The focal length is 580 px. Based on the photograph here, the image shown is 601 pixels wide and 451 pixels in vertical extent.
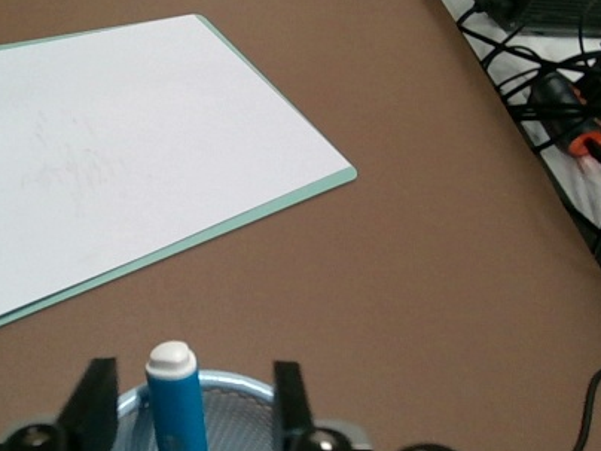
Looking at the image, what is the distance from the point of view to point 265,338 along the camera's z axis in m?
0.316

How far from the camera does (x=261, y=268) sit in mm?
345

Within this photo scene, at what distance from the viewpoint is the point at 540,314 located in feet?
1.293

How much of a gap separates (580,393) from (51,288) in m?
0.308

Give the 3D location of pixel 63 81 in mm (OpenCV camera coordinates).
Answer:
(-171, -104, 394)

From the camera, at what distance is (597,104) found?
544 mm

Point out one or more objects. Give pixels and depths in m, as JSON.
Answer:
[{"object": "blue marker", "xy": [179, 444], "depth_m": 0.168}]

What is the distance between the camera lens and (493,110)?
547 millimetres

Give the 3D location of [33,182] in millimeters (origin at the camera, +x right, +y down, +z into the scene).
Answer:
(-161, -26, 330)

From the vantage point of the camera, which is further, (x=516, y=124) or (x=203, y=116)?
(x=516, y=124)

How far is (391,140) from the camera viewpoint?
470mm

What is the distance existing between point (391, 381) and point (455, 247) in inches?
4.90

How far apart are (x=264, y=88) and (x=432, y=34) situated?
0.806ft

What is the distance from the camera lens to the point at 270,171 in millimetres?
400

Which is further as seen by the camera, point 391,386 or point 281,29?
point 281,29

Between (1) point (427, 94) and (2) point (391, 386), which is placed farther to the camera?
(1) point (427, 94)

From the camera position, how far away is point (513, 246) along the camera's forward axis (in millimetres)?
430

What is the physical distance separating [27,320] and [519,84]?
527 mm
